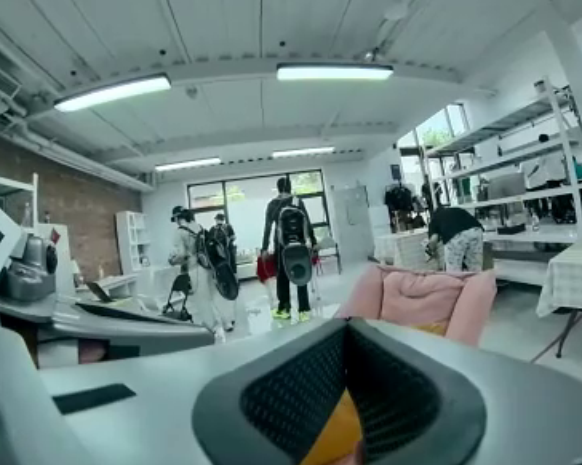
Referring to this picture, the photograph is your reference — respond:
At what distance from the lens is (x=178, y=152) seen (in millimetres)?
3903

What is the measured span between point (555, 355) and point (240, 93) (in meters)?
3.863

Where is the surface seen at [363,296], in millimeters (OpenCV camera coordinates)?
(299, 278, 990)

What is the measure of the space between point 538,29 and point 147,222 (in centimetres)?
698.8

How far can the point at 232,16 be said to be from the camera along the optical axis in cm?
154.6

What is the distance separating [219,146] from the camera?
3906 mm

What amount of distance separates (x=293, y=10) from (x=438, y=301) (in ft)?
7.362

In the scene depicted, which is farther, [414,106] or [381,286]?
[414,106]

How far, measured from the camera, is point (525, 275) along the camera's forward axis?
163.8cm

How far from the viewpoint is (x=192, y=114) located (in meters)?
3.132

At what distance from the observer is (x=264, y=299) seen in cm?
400.9

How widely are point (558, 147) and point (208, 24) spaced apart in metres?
3.272

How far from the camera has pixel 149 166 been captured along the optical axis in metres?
4.509

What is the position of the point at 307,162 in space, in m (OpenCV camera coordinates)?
(0.321, -1.470, 4.946)

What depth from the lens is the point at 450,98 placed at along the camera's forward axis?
104.91 inches

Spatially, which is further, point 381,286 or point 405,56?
point 405,56

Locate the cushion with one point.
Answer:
(334, 430)

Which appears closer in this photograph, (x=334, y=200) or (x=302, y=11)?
(x=302, y=11)
